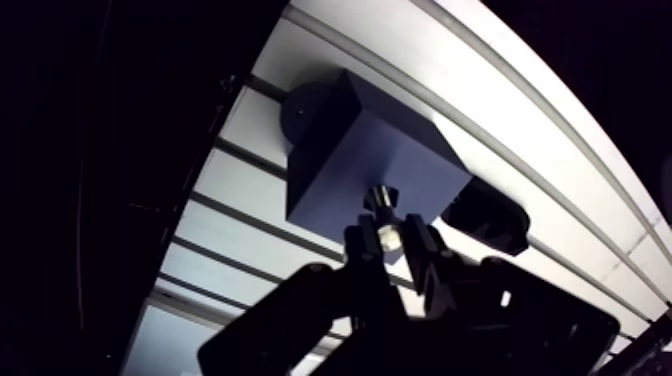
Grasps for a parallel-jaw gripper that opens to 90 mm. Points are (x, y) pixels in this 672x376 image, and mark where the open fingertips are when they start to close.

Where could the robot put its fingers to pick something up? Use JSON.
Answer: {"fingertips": [[381, 194], [442, 116]]}

